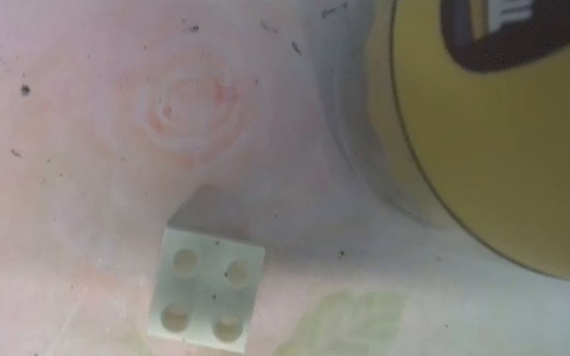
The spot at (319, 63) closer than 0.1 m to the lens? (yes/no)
no
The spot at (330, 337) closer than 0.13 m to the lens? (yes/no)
no
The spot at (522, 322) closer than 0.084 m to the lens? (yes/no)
no
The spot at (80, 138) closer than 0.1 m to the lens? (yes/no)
no
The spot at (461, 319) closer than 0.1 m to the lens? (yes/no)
no
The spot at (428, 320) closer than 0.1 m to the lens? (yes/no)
no
